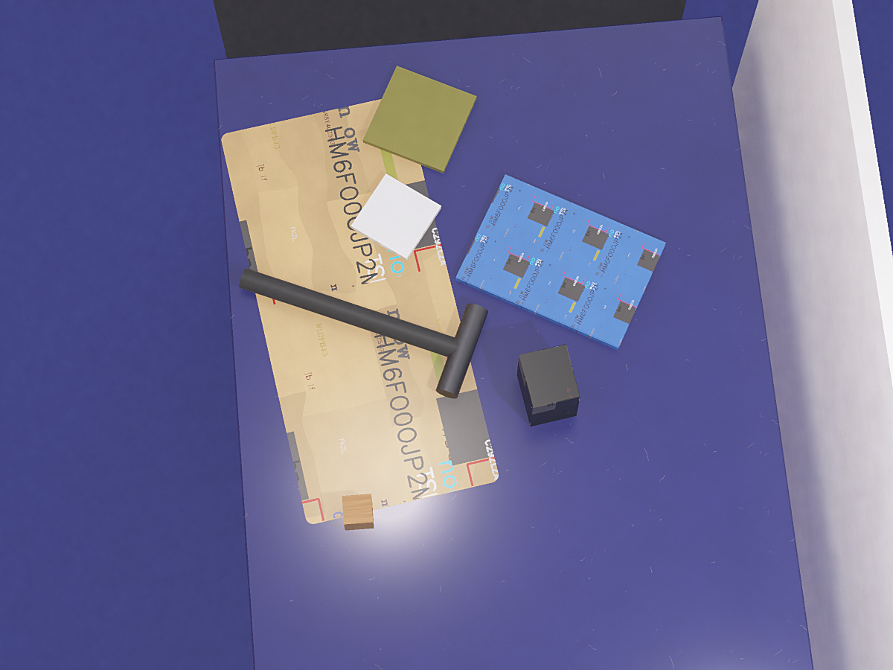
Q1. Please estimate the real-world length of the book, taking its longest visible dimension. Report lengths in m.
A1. 0.21

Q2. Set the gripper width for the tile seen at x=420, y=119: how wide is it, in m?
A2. 0.10

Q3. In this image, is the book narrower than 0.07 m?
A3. No.

